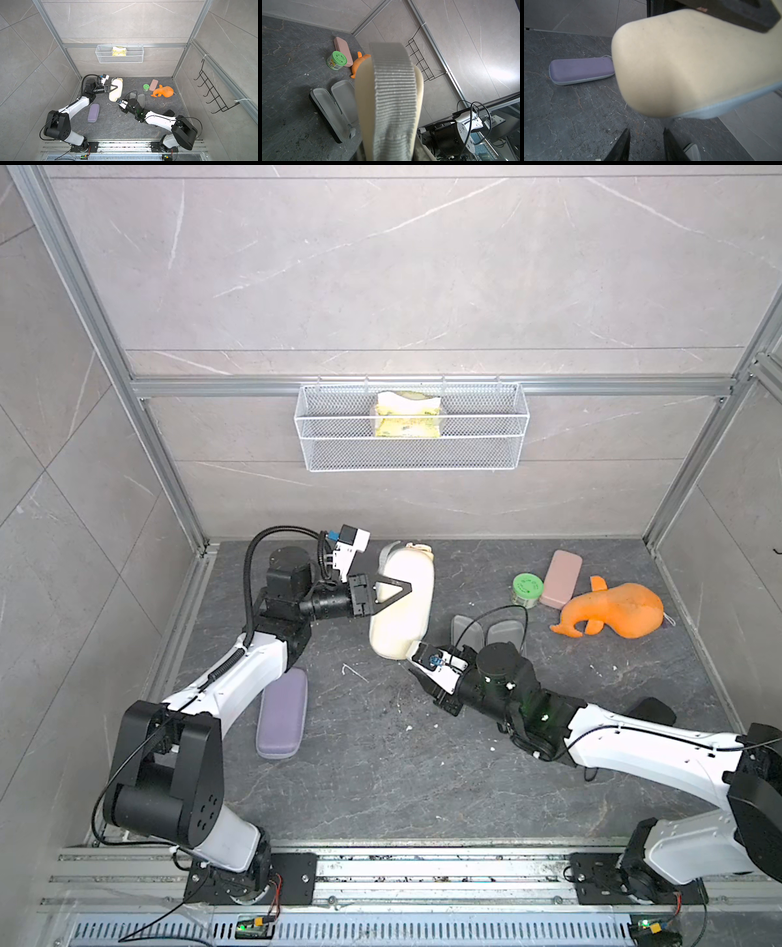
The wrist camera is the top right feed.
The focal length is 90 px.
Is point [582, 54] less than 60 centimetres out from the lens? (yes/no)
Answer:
Yes
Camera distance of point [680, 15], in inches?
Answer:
Approx. 2.9 inches
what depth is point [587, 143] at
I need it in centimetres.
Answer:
Approx. 21.0 centimetres
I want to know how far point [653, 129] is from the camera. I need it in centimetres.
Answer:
Approx. 28.9 centimetres
